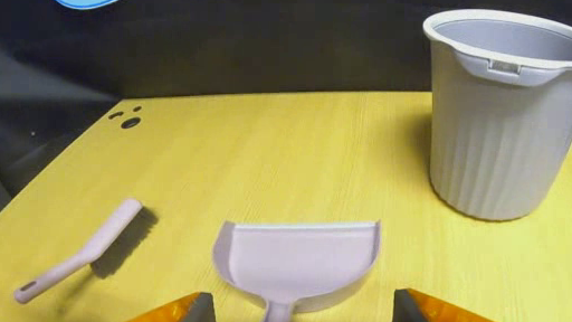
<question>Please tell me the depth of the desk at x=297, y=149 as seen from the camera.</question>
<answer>60.7 cm</answer>
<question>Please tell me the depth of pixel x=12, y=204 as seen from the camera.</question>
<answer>57.7 cm</answer>
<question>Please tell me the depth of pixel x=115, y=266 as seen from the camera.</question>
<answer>42.7 cm</answer>
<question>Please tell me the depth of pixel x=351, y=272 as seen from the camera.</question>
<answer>37.9 cm</answer>
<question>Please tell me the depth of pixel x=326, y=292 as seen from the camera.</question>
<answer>33.7 cm</answer>
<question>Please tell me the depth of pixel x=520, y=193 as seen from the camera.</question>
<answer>36.3 cm</answer>
